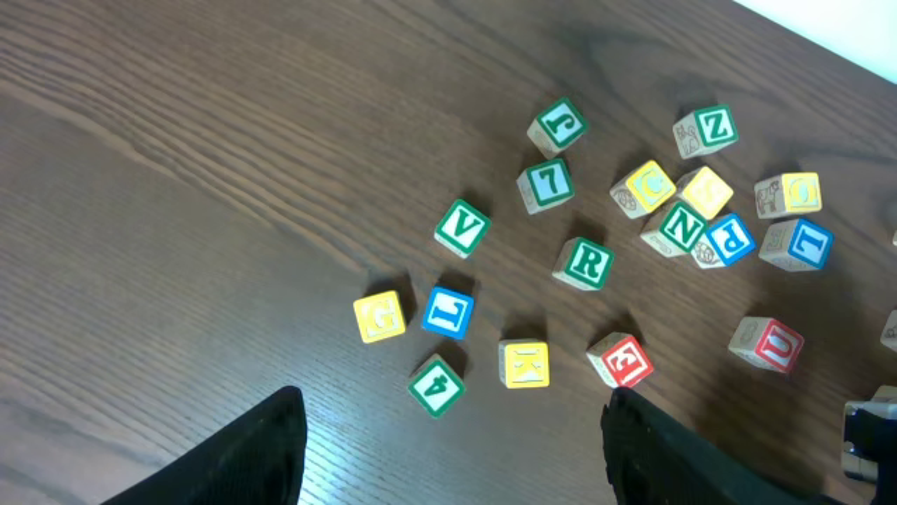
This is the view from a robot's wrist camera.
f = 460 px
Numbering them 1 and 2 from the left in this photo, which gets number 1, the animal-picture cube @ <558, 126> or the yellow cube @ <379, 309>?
the yellow cube
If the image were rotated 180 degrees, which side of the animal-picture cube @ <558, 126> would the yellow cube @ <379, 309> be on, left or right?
right
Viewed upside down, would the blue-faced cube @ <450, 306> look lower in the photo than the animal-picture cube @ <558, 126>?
no
